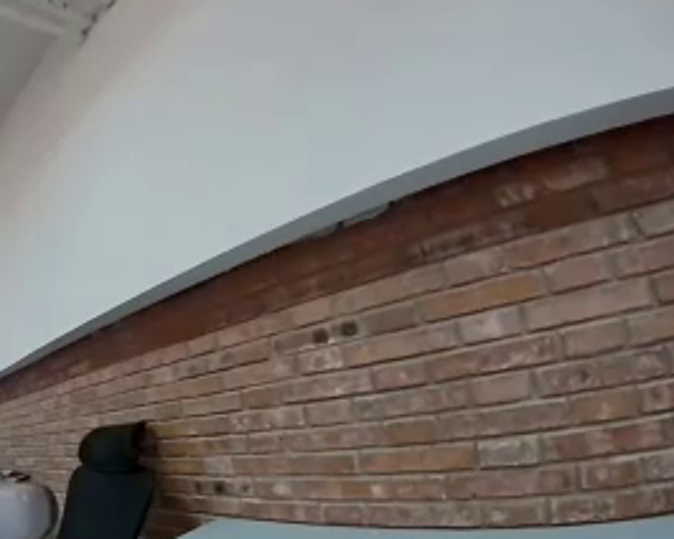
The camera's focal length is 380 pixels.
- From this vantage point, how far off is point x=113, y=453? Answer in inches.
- 35.4 inches
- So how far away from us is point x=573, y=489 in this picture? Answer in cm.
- 60.0 centimetres
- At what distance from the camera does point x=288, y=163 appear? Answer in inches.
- 32.4 inches
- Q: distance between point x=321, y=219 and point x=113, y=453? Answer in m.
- 0.884 metres
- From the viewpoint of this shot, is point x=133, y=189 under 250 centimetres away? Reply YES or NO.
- YES
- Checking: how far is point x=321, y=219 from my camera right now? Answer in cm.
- 82.2 centimetres
